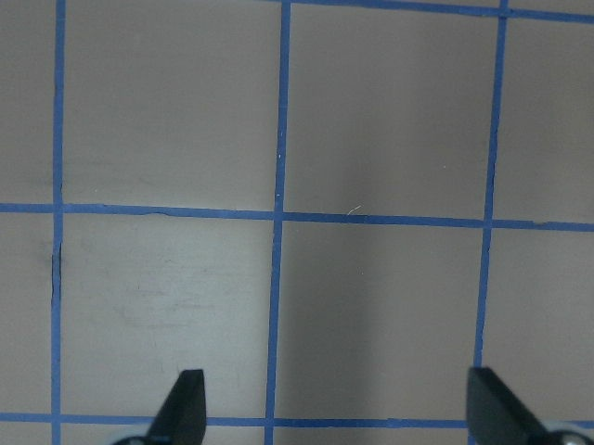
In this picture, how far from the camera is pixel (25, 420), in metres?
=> It's roughly 0.482 metres from the lens.
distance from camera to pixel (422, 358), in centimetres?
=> About 50.1 centimetres.
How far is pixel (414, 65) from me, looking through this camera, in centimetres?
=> I'd say 48.1 centimetres.
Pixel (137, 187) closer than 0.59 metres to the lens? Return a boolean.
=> True
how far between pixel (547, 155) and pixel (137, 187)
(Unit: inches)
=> Around 18.4 inches.
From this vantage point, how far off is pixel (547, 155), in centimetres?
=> Approximately 49.5 centimetres.
